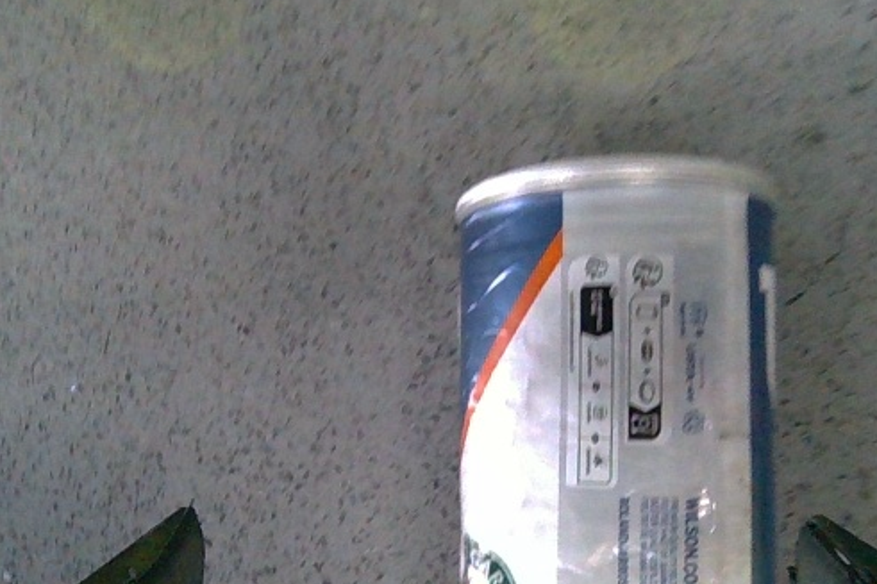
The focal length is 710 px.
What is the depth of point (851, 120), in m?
0.190
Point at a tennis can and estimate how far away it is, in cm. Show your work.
Location: (618, 318)
Edge pixels: (462, 474), (771, 473)
Apparent span = sqrt((771 - 462)^2 + (474 - 473)^2) = 309 px
Physical span ≈ 6.4 cm
Depth = focal length * physical span / apparent span = 710 * 6.4 / 309 = 14.7 cm
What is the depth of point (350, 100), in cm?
23.4
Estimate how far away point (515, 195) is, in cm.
14.9
